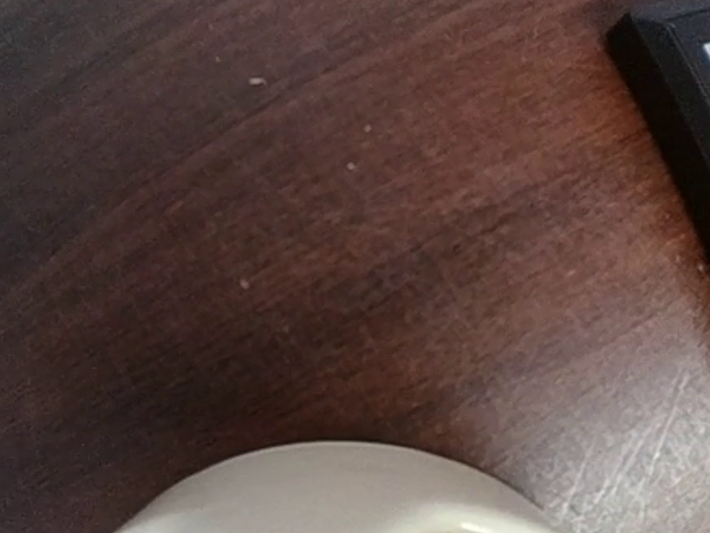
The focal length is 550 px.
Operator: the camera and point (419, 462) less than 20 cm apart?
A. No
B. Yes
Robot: B. Yes
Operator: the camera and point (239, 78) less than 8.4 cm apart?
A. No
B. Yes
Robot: A. No
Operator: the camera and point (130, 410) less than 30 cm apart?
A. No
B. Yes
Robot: B. Yes
